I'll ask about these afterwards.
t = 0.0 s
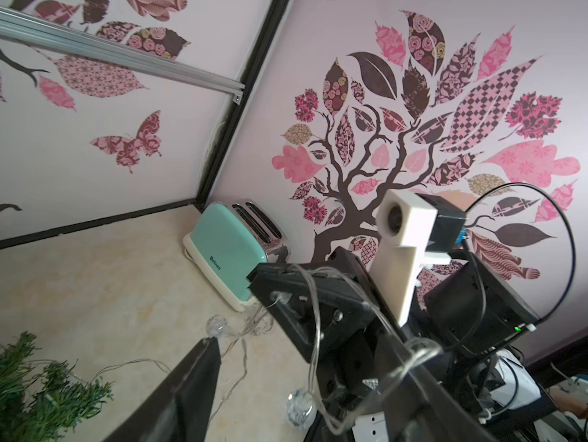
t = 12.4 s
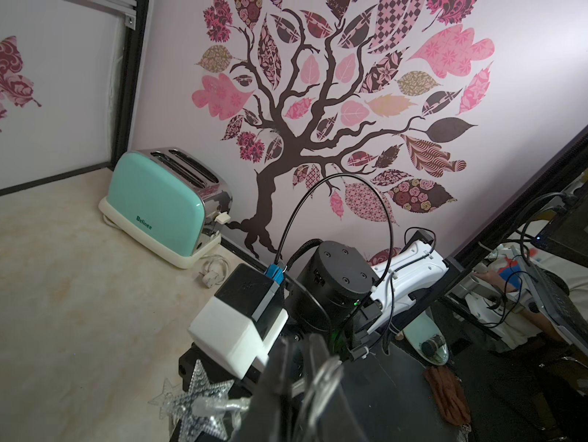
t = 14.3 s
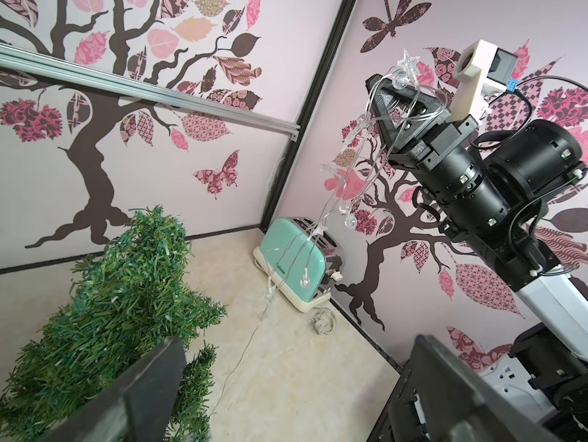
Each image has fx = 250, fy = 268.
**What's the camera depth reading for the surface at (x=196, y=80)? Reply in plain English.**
From where the picture was taken, the surface at (x=196, y=80) is about 0.635 metres away.

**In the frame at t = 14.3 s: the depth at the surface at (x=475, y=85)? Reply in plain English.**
The range from the camera to the surface at (x=475, y=85) is 0.260 metres.

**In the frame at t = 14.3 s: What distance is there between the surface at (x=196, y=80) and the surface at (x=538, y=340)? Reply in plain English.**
A string stretched from the surface at (x=196, y=80) to the surface at (x=538, y=340) would measure 0.860 metres.

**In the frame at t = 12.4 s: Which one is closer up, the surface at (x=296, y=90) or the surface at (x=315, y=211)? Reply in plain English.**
Between the surface at (x=296, y=90) and the surface at (x=315, y=211), the one closer to the camera is the surface at (x=296, y=90).

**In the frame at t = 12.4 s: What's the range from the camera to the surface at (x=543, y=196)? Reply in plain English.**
From where the picture was taken, the surface at (x=543, y=196) is about 0.497 metres away.

